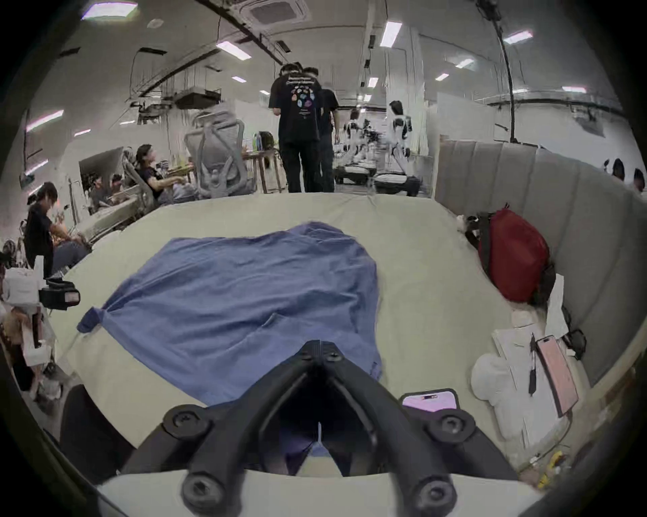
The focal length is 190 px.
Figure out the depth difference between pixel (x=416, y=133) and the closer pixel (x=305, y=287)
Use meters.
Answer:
2.02
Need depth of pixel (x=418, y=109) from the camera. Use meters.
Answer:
2.06
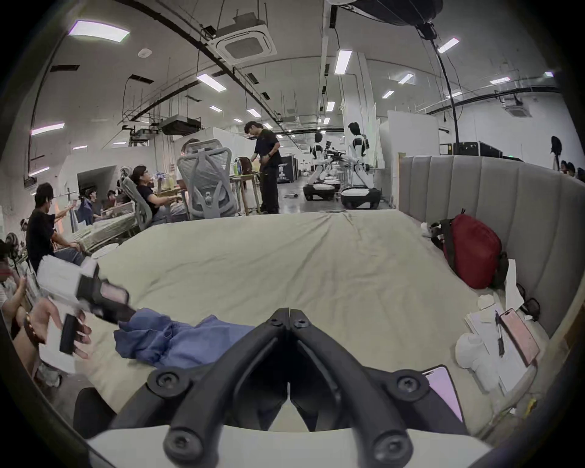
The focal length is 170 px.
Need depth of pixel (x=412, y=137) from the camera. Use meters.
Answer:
2.20
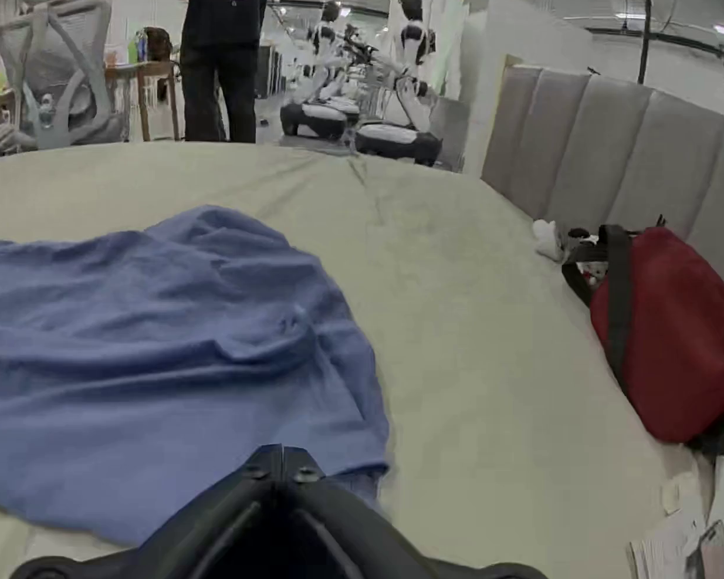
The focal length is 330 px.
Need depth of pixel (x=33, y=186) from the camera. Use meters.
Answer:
0.40
